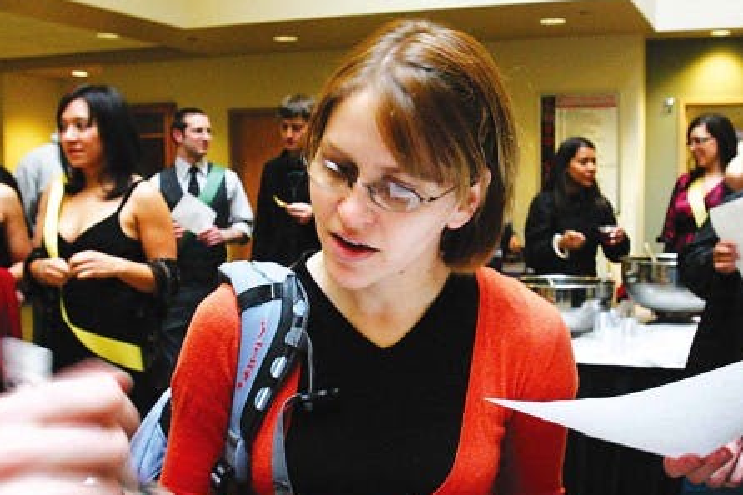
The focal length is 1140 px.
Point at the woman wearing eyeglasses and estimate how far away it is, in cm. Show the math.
Pixel: (700, 180)
Edges: (672, 252), (722, 115)
Span in pixels = √((722 - 672)² + (252 - 115)²) = 146 px
Physical span ≈ 49.3 cm
Distance = focal length × physical span / span in pixels = 1140 × 49.3 / 146 = 384.9 cm
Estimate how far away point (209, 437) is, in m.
0.992
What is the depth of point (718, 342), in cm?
248.2
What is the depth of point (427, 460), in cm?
99.0
